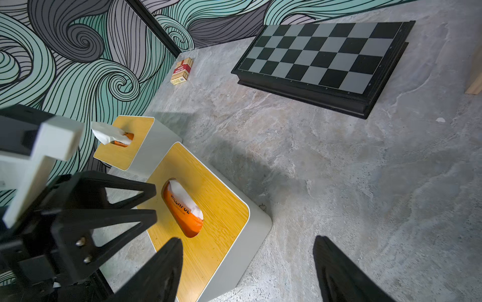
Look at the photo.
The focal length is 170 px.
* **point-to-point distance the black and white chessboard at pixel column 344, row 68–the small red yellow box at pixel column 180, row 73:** 0.531 meters
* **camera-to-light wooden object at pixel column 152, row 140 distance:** 0.400 meters
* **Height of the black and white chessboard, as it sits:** 0.039 meters
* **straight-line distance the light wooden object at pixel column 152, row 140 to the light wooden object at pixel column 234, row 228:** 0.303 meters
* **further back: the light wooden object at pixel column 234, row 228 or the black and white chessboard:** The black and white chessboard
